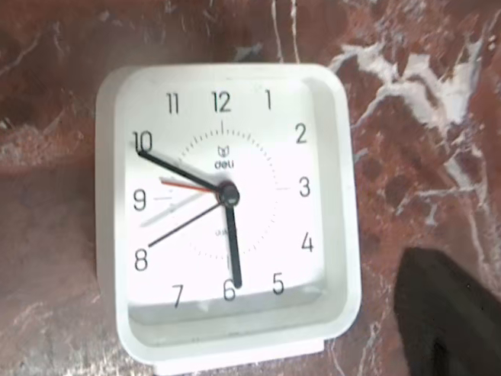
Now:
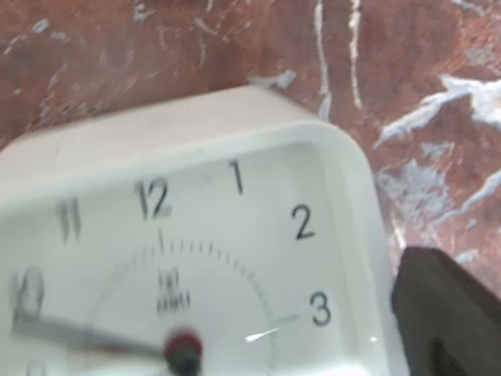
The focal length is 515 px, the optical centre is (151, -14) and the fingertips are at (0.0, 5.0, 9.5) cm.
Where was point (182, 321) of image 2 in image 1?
[227, 175]
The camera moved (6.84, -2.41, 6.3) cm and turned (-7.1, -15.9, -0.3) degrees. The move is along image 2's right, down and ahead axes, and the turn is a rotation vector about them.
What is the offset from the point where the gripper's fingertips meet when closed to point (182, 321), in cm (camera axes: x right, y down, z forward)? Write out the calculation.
In image 1: (227, 175)
Lens distortion: small
With the camera's turn undone = (227, 175) rotated by (7.1, 15.9, 0.3) degrees = (376, 118)
Disparity in y = 118 - 321 = -203 px
Pixels from centre = 118 - (-14) = 132 px
Depth = (focal length × move down - pixels from centre × move ahead) / disparity = (515 × (-2.41) - 132 × 6.3) / (-203) = (-1241.15 - 831.6) / (-203) = -2072.75 / (-203) = 10.2 cm
Right of the camera ≈ 0.6 cm
Down from the camera ≈ 6.2 cm
Offset = (right, down, depth) - fingertips = (0.6, 6.2, 10.2) - (0.0, 5.0, 9.5) = (0.6, 1.2, 0.7) cm
Between the fingers? maybe
